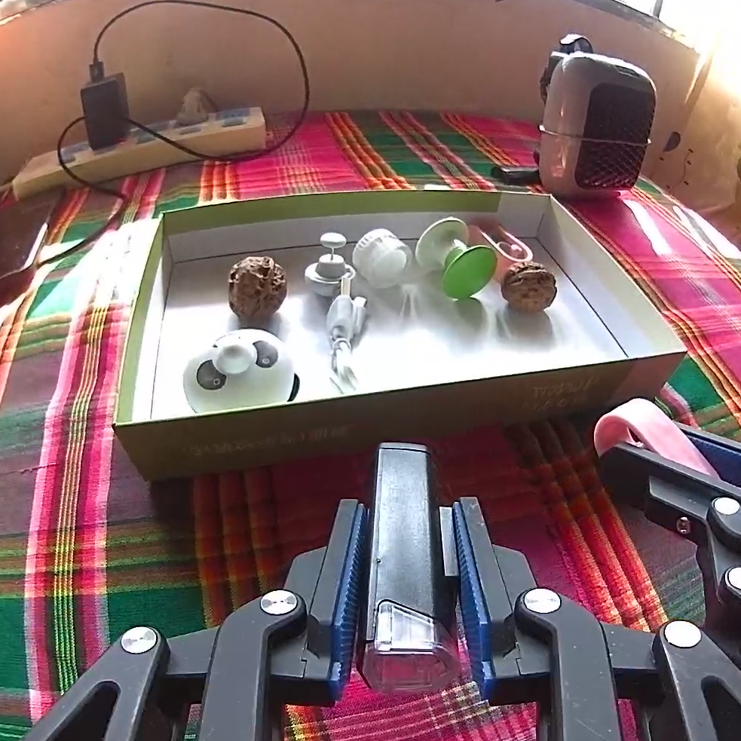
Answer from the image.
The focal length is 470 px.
Prompt: Would tapping the panda toy from the left move it closer to the middle of the image?
a) no
b) yes
Response: b)

Prompt: Approaching the panda toy to sweep it apart from the white round cap seen at column 381, row 255: come at it from the right or left, in camera terms?
a) left
b) right
Response: b)

